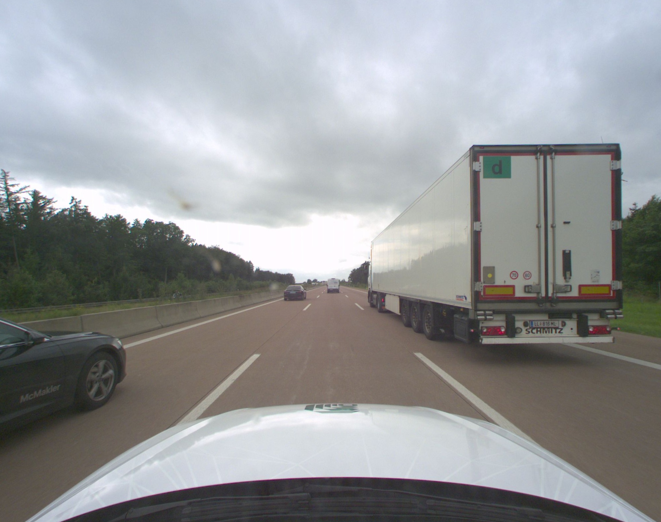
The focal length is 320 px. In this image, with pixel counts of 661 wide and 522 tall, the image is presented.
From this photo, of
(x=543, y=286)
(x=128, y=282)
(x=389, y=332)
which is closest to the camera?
(x=543, y=286)

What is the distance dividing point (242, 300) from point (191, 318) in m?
8.71

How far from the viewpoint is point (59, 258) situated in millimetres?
67966

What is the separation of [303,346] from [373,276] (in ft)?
37.9

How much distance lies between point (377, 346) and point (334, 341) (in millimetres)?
1231

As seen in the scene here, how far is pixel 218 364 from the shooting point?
6.08m

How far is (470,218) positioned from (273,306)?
59.1 feet

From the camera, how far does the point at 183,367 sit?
5.91 meters

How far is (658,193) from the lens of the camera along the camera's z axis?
149 feet

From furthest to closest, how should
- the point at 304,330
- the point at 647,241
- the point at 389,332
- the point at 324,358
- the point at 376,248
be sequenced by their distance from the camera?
the point at 647,241 → the point at 376,248 → the point at 304,330 → the point at 389,332 → the point at 324,358

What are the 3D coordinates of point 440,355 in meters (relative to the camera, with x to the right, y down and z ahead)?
(2.32, 1.96, 6.69)

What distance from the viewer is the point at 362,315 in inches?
594

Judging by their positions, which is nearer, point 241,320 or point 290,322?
point 290,322

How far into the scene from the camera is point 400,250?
11683 millimetres

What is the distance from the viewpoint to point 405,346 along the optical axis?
7626mm

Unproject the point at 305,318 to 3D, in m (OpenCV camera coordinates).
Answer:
(-1.12, 2.54, 14.02)

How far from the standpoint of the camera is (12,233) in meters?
70.3

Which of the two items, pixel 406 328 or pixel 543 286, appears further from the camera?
pixel 406 328

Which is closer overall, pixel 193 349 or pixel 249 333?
pixel 193 349

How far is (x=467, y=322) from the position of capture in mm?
6969

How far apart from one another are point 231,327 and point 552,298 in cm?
976

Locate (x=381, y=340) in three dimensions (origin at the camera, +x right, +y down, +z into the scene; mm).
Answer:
(1345, 2102, 8466)

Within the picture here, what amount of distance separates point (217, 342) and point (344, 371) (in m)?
4.33
